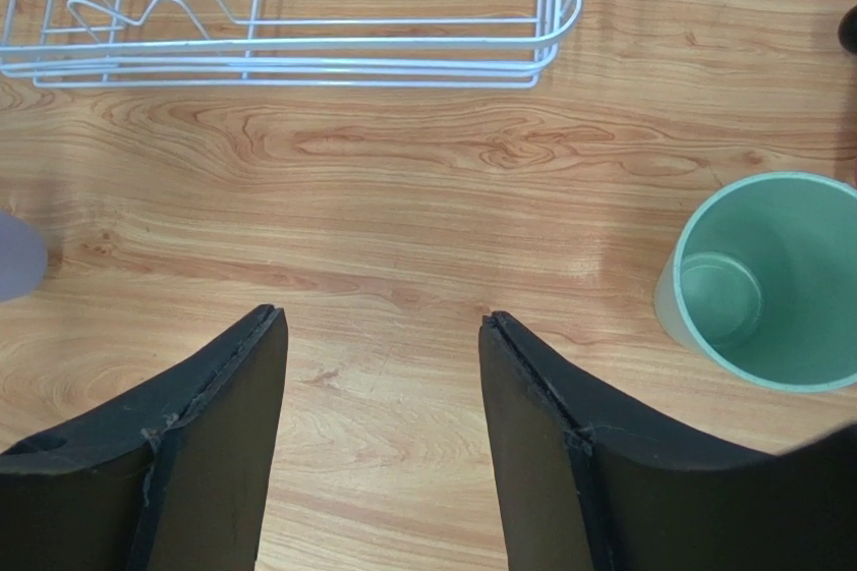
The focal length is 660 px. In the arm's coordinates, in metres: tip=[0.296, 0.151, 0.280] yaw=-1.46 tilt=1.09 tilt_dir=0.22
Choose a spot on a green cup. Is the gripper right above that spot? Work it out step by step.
Green cup: pixel (788, 292)
Where the gripper would land: (475, 353)
Gap right in the picture ~ 0.168 m
Gap up in the picture ~ 0.028 m
Picture right, in the arm's axes = (cos(yaw), sin(yaw)) = (cos(-1.46), sin(-1.46)) = (0.111, -0.994)
Picture up, in the arm's axes = (-sin(yaw), cos(yaw)) = (0.994, 0.111)
Move = gap right * picture right + gap up * picture up = 0.168 * (0.111, -0.994) + 0.028 * (0.994, 0.111) = (0.046, -0.164) m
New position = tip + move = (0.296, 0.151) + (0.046, -0.164) = (0.342, -0.013) m
Length of the move = sqrt(0.046**2 + (-0.164)**2) = 0.170 m
Lined up (within 0.02 m)? 0.170 >= 0.02, so no
